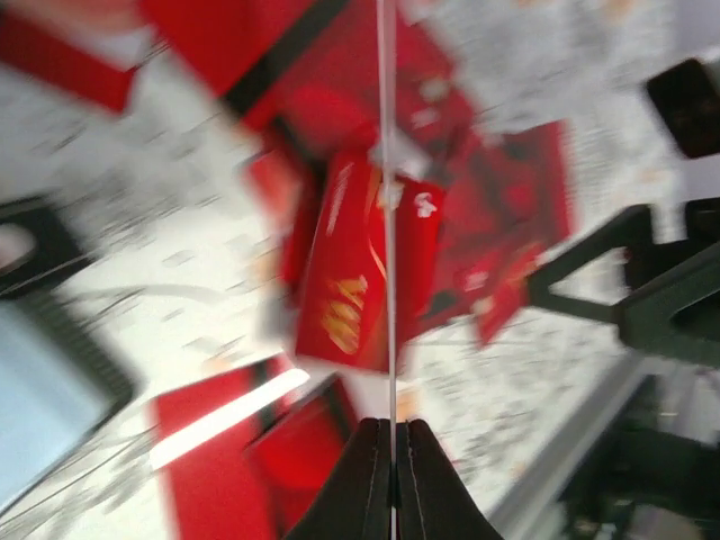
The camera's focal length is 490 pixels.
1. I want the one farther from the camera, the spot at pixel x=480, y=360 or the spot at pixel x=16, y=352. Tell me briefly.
It's the spot at pixel x=480, y=360.
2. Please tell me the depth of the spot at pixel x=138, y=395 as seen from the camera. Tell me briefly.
The spot at pixel x=138, y=395 sits about 165 mm away.
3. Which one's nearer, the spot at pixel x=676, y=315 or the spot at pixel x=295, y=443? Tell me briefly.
The spot at pixel x=676, y=315 is closest.
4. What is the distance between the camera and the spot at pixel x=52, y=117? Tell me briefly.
I'd estimate 145 mm.
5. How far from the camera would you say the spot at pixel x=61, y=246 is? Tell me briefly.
Roughly 143 mm from the viewpoint.
